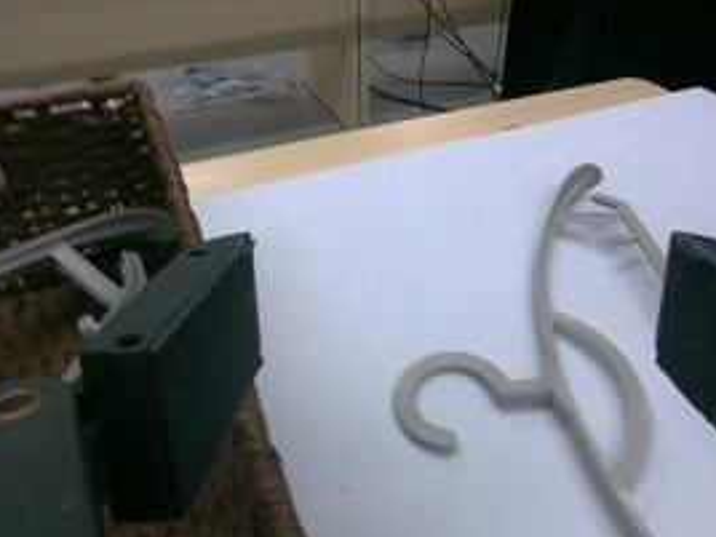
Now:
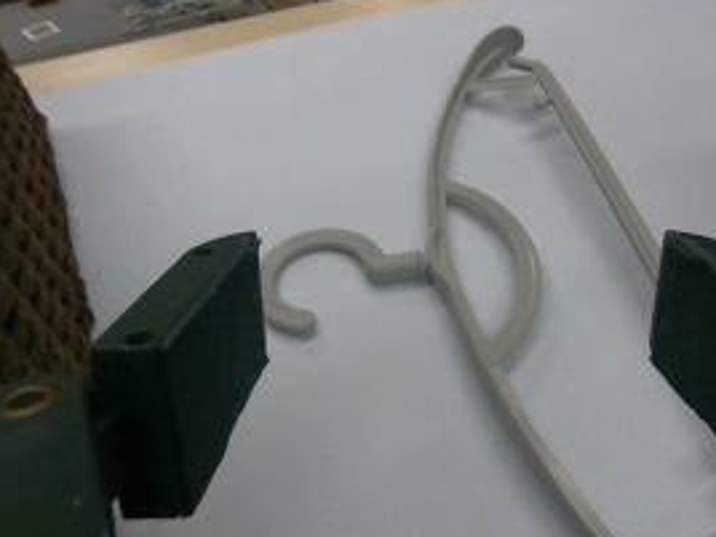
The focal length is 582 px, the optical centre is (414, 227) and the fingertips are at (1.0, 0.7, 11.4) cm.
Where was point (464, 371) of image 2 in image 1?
[591, 495]
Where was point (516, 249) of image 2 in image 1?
[623, 380]
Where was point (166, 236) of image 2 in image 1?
[311, 349]
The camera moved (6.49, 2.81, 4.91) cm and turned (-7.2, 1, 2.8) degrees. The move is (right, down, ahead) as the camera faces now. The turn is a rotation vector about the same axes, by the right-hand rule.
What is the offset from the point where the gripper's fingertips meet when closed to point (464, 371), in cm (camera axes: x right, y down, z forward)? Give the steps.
In image 1: (591, 495)
Lens distortion: small
With the camera's turn undone = (591, 495) rotated by (7.2, -1, -2.8) degrees = (582, 402)
Shift in x = 582 - 464 = 118 px
Pixels from centre = 582 - 414 = 168 px
Depth = (focal length × move right - pixels from centre × move ahead) / shift = (582 × 6.49 - 168 × 4.91) / 118 = (3777.18 - 824.88) / 118 = 2952.3 / 118 = 25.0 cm
Right of the camera = (x - centre x) × depth / focal length = (464 - 414) × 25.0 / 582 = 2.1 cm
Down from the camera = (y - centre y) × depth / focal length = (371 - 227) × 25.0 / 582 = 6.2 cm
From the fingertips = (right, down, depth) - fingertips = (2.1, 6.2, 25.0) - (1.0, 0.7, 11.4) = (1.1, 5.5, 13.6) cm
Between the fingers? no
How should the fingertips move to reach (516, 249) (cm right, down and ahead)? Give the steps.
In image 1: (623, 380)
Lens distortion: small
With the camera's turn undone = (623, 380) rotated by (7.2, -1, -2.8) degrees = (612, 294)
Shift in x = 612 - 516 = 96 px
Pixels from centre = 612 - 414 = 198 px
Depth = (focal length × move right - pixels from centre × move ahead) / shift = (582 × 6.49 - 198 × 4.91) / 96 = (3777.18 - 972.18) / 96 = 2805 / 96 = 29.2 cm
Right of the camera = (x - centre x) × depth / focal length = (516 - 414) × 29.2 / 582 = 5.1 cm
Down from the camera = (y - centre y) × depth / focal length = (249 - 227) × 29.2 / 582 = 1.1 cm
From the fingertips = (right, down, depth) - fingertips = (5.1, 1.1, 29.2) - (1.0, 0.7, 11.4) = (4.1, 0.4, 17.8) cm
Between the fingers? no
